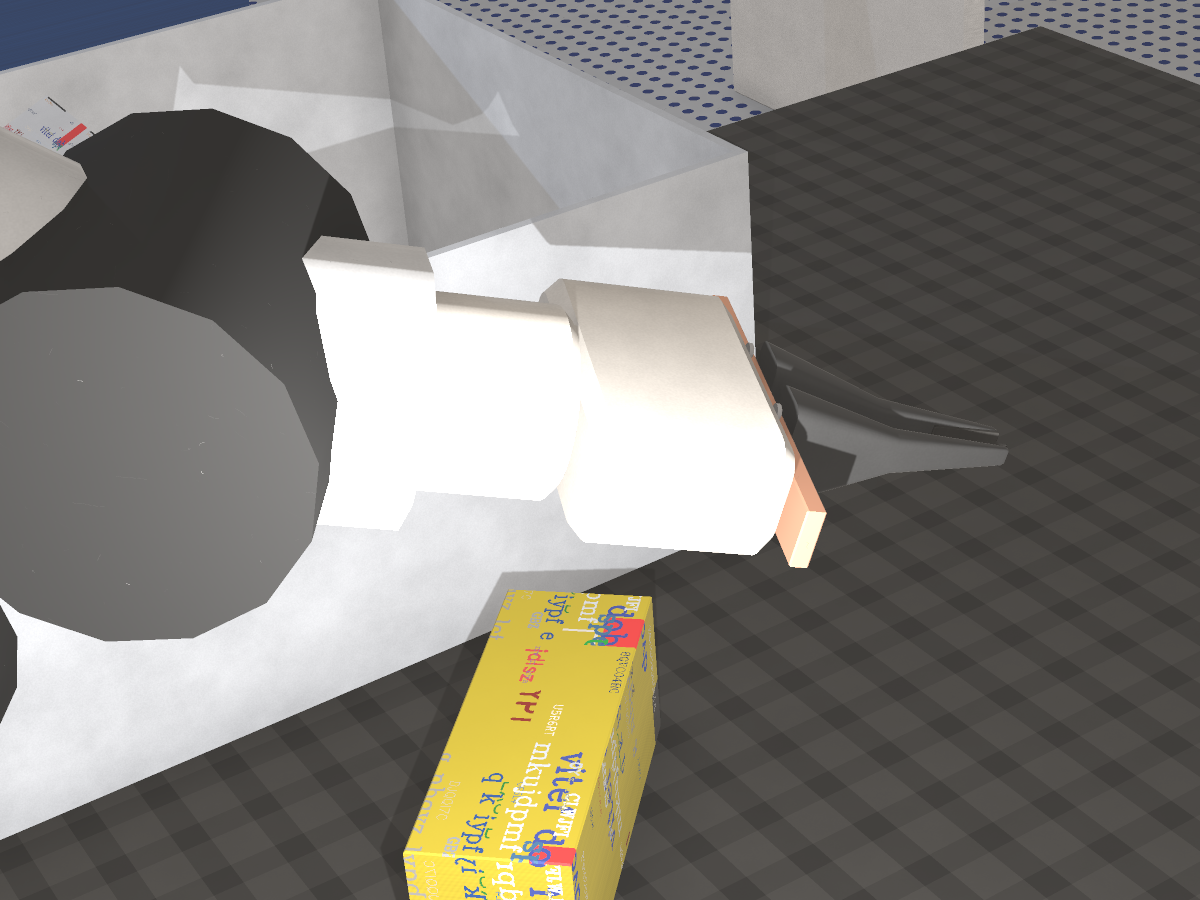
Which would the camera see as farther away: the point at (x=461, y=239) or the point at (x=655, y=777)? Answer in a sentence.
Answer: That would be the point at (x=461, y=239).
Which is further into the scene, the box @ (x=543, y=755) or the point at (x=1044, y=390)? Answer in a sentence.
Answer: The point at (x=1044, y=390) is deeper.
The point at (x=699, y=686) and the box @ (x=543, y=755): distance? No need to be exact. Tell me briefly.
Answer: roughly 179 millimetres
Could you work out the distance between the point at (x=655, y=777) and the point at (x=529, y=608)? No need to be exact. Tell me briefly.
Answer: Around 100 millimetres, point to point.
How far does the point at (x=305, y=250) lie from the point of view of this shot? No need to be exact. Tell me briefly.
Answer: 603 millimetres.
